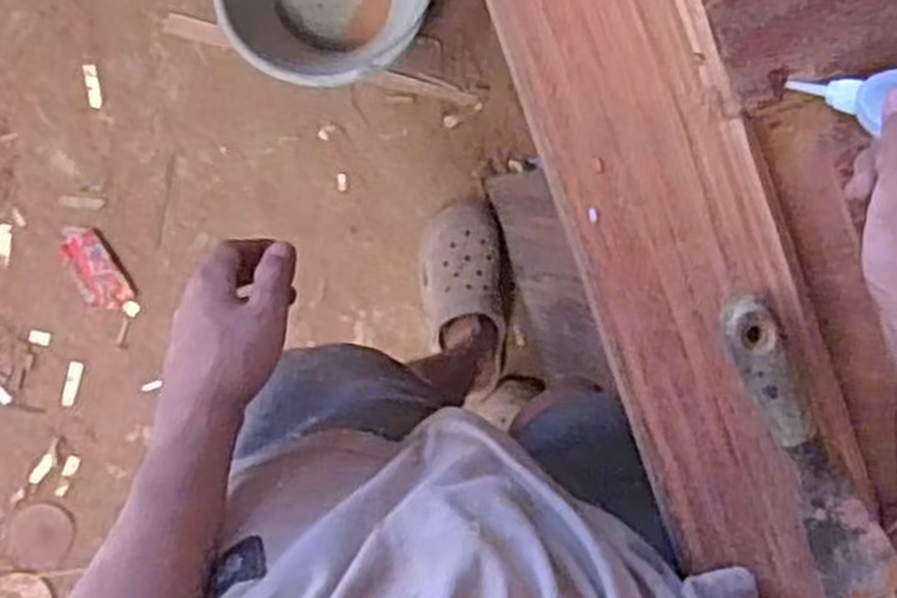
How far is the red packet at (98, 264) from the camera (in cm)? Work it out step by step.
Edges: (72, 227), (120, 310)
True size ~ 13.6 cm
Size in pixels = sqrt((120 - 72)**2 + (310 - 227)**2) = 96 px
Focal length ~ 940 px
Depth = focal length * true size / size in pixels = 940 * 13.6 / 96 = 133.2 cm
